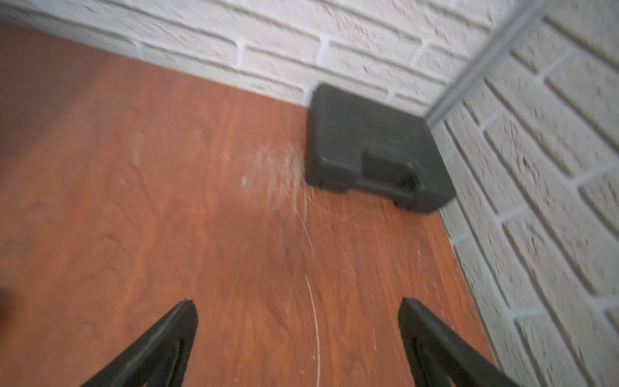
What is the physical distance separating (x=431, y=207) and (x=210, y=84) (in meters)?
0.46

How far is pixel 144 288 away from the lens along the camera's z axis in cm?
21.7

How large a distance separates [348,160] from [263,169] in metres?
0.13

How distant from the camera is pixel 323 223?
0.32 metres

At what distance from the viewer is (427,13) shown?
336 mm

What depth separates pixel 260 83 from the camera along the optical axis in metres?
0.42

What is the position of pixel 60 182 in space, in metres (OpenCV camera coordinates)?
(-0.269, -0.009, 0.243)

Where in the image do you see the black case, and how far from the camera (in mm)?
(375, 147), 343 mm

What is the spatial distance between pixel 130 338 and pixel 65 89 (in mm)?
333

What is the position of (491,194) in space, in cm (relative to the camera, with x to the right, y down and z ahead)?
(30.8, 0.5, 34.8)

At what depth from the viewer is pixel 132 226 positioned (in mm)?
242

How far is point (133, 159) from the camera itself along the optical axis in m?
0.28

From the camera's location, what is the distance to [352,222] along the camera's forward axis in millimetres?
333

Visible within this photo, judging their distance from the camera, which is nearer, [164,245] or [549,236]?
[164,245]

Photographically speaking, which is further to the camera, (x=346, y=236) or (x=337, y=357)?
(x=346, y=236)

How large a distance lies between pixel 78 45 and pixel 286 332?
52.7 centimetres

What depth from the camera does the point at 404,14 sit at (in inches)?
13.37

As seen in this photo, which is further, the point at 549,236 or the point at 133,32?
the point at 133,32
